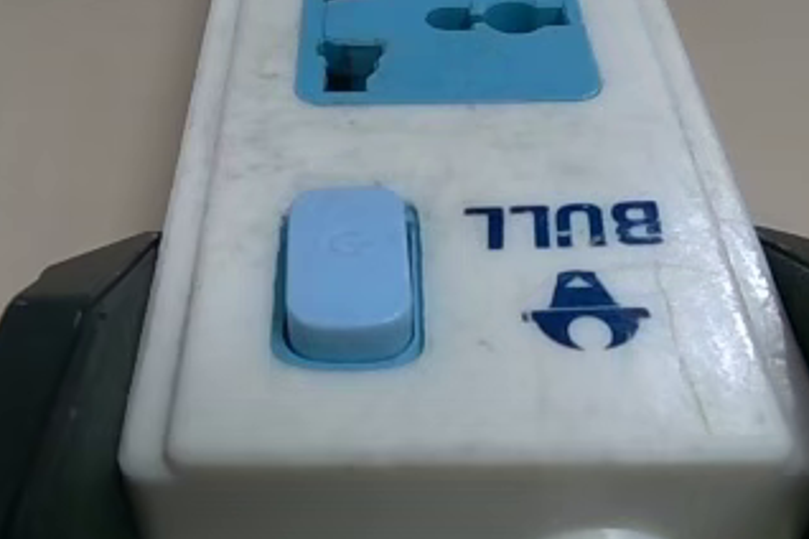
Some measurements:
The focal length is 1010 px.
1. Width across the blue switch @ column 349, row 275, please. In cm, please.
About 1.2 cm
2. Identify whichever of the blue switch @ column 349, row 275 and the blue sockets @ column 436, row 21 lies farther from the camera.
The blue sockets
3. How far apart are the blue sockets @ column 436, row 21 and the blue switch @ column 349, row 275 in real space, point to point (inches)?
About 1.8 in
